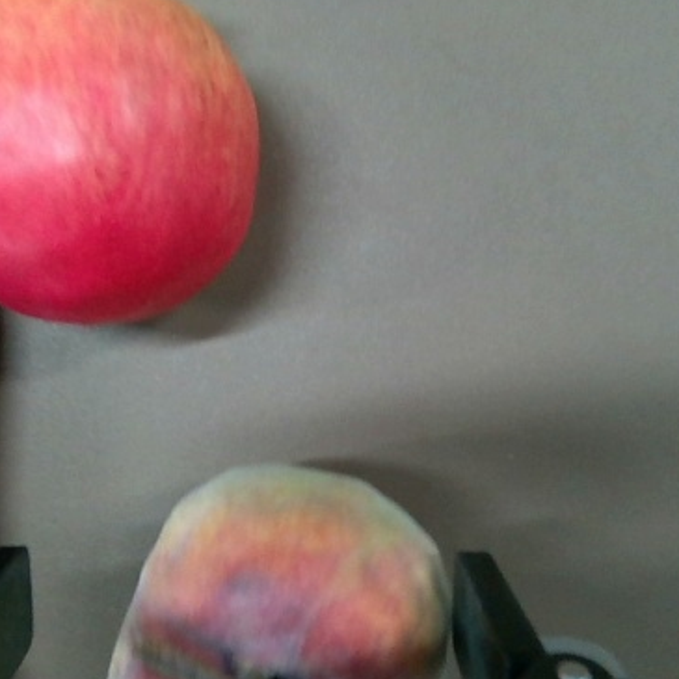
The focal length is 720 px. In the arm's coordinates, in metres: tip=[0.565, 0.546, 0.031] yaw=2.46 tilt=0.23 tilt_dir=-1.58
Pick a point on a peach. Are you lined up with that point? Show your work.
Peach: at (287, 573)
Going straight down, the gripper lands at: (247, 568)
Offset right in the picture ≈ 0.013 m
Offset up in the picture ≈ 0.006 m
Picture right, in the arm's axes = (cos(yaw), sin(yaw)) = (cos(2.46), sin(2.46)) = (-0.777, 0.630)
Picture up, in the arm's axes = (-sin(yaw), cos(yaw)) = (-0.630, -0.777)
Move = offset right × picture right + offset up × picture up = 0.013 × (-0.777, 0.630) + 0.006 × (-0.630, -0.777) = (-0.014, 0.004) m
New position = tip + move = (0.565, 0.546) + (-0.014, 0.004) = (0.551, 0.550) m
Distance to move = √((-0.014)² + 0.004²) = 0.015 m
Lined up (within 0.02 m)? 0.015 < 0.02, so yes
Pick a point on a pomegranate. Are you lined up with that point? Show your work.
Pomegranate: at (86, 108)
Going straight down, the gripper lands at: (247, 568)
Offset right in the picture ≈ -0.021 m
Offset up in the picture ≈ 0.094 m
Picture right, in the arm's axes = (cos(yaw), sin(yaw)) = (cos(2.46), sin(2.46)) = (-0.777, 0.630)
Picture up, in the arm's axes = (-sin(yaw), cos(yaw)) = (-0.630, -0.777)
Move = offset right × picture right + offset up × picture up = -0.021 × (-0.777, 0.630) + 0.094 × (-0.630, -0.777) = (-0.043, -0.086) m
New position = tip + move = (0.565, 0.546) + (-0.043, -0.086) = (0.522, 0.460) m
Distance to move = √((-0.043)² + (-0.086)²) = 0.096 m
Lined up (within 0.02 m)? 0.096 ≥ 0.02, so no
